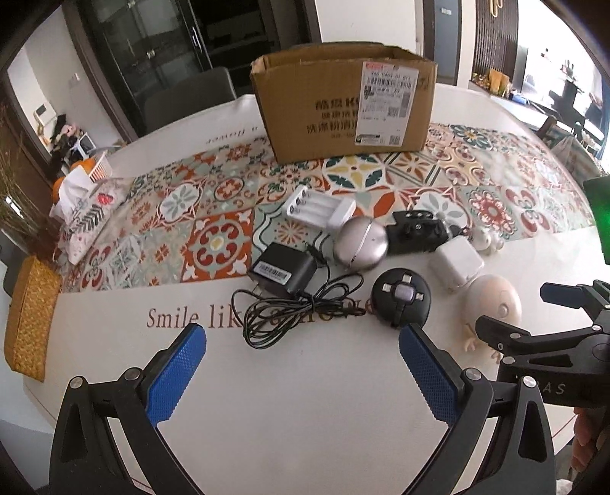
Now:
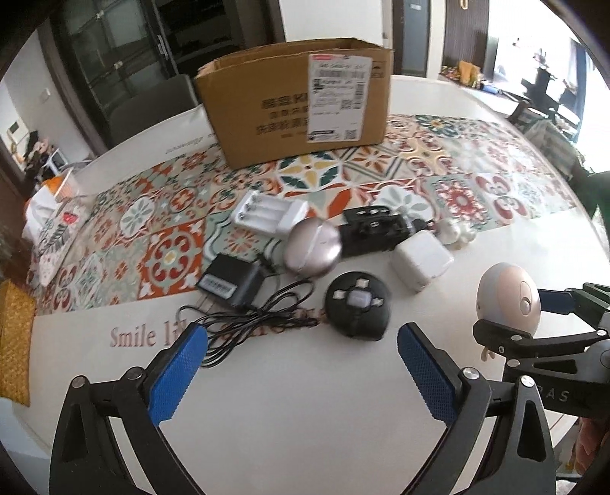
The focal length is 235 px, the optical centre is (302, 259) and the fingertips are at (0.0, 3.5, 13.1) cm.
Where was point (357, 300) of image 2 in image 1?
[403, 293]
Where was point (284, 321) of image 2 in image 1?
[333, 310]
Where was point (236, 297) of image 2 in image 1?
[292, 284]
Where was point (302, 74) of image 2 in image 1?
[355, 80]
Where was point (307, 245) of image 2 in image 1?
[359, 241]
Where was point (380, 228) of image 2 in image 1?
[423, 231]
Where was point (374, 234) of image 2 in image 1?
[418, 235]
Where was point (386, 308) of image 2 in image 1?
[427, 303]
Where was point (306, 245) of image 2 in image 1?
[357, 240]
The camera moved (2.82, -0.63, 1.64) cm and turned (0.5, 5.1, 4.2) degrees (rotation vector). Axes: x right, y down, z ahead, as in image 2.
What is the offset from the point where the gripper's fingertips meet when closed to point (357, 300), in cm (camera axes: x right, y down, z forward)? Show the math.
In image 1: (403, 293)
Lens distortion: too large to triangulate
Depth ≈ 17.3 cm
Right of the camera ≈ 4.2 cm
Down from the camera ≈ 3.1 cm
From the fingertips = (right, down, depth) - fingertips = (4.2, 3.1, 17.3) - (0.0, 3.5, 13.1) = (4.2, -0.4, 4.2) cm
Between the fingers? no
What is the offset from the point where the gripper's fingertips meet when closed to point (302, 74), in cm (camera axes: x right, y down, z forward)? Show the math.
In image 1: (355, 80)
Lens distortion: too large to triangulate
Depth ≈ 20.6 cm
Right of the camera ≈ 0.0 cm
Down from the camera ≈ -21.0 cm
From the fingertips = (right, down, depth) - fingertips = (0.0, -21.0, 20.6) - (0.0, 3.5, 13.1) = (0.0, -24.5, 7.5) cm
Between the fingers? no
